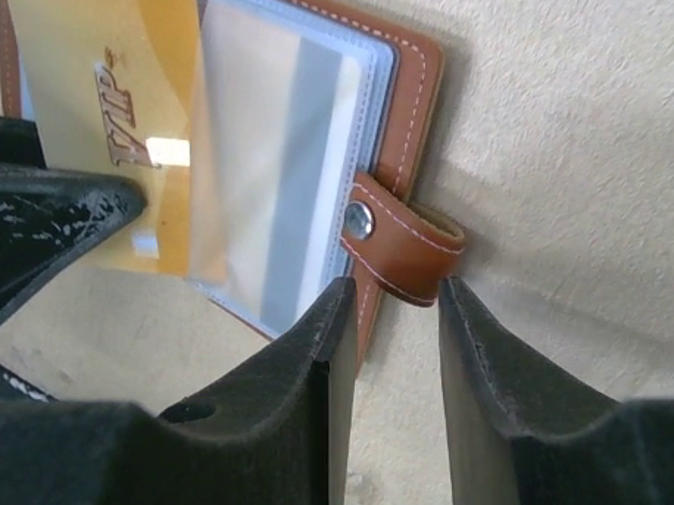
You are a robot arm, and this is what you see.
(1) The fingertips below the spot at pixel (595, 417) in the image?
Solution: No.
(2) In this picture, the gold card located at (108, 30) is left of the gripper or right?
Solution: left
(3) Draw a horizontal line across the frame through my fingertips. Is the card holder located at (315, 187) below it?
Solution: No.
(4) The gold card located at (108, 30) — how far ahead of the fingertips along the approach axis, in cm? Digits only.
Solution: 6.0
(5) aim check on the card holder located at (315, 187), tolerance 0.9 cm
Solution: No.
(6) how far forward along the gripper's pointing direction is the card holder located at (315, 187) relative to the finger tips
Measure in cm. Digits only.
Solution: 2.7
